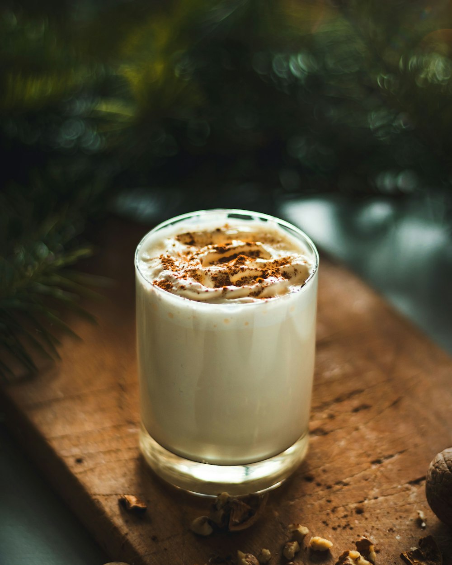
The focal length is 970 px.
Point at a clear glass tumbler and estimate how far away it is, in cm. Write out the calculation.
Pixel: (225, 376)
Endpoints: (223, 489), (225, 211)
Apparent span = √((225 − 223)² + (489 − 211)²) = 278 px
Physical span ≈ 11.9 cm
Distance = focal length × physical span / apparent span = 970 × 11.9 / 278 = 41.5 cm
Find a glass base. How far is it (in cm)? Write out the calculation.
Pixel: (222, 473)
Endpoints: (149, 466), (292, 472)
Apparent span = √((292 − 149)² + (472 − 466)²) = 143 px
Physical span ≈ 6.3 cm
Distance = focal length × physical span / apparent span = 970 × 6.3 / 143 = 42.7 cm
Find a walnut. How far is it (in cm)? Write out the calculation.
Pixel: (237, 510)
Endpoints: (209, 517), (265, 504)
Apparent span = √((265 − 209)² + (517 − 504)²) = 57 px
Physical span ≈ 2.4 cm
Distance = focal length × physical span / apparent span = 970 × 2.4 / 57 = 40.8 cm
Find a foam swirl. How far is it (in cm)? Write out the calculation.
Pixel: (228, 264)
Endpoints: (143, 264), (311, 264)
Apparent span = 311 − 143 = 168 px
Physical span ≈ 7.2 cm
Distance = focal length × physical span / apparent span = 970 × 7.2 / 168 = 41.6 cm
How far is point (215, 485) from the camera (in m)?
0.428
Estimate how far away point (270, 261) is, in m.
0.417
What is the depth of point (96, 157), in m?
0.566
